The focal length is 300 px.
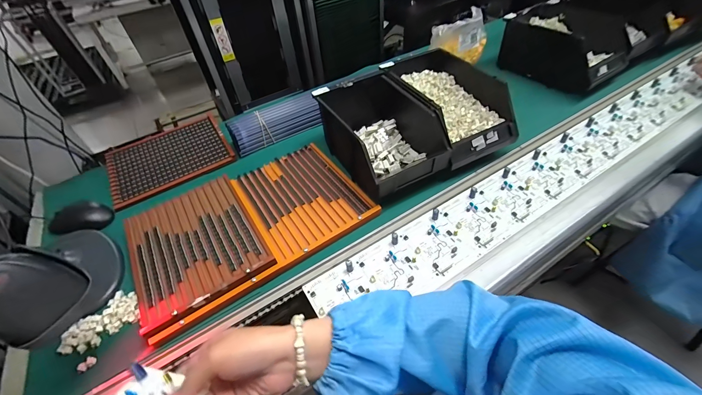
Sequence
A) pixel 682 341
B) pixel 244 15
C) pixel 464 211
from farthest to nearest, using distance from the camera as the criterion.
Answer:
pixel 682 341
pixel 244 15
pixel 464 211

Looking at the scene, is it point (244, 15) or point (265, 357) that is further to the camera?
point (244, 15)

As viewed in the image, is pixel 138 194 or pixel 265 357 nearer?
pixel 265 357

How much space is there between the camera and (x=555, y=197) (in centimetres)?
53.1

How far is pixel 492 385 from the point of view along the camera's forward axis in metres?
0.306

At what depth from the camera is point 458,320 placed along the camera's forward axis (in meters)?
0.311

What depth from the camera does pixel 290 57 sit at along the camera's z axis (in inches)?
45.53

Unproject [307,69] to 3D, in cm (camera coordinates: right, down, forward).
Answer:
(-17.4, -50.8, 120.2)

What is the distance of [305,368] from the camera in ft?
0.894

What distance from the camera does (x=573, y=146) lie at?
0.618m

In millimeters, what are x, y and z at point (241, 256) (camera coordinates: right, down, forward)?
(-163, 88, 450)

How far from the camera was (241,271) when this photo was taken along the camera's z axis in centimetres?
43.0

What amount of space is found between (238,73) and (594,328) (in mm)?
1174

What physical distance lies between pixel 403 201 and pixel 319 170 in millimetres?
174

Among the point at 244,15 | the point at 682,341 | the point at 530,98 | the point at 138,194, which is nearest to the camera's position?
the point at 138,194

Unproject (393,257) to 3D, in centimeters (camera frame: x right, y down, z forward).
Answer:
(6.6, 9.3, 46.8)

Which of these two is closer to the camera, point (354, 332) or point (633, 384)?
point (633, 384)

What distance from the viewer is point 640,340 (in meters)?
1.208

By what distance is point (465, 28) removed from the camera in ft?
2.343

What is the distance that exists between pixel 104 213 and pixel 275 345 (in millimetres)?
507

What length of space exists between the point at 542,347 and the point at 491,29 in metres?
0.861

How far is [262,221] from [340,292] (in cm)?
17.9

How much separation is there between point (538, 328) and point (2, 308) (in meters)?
0.478
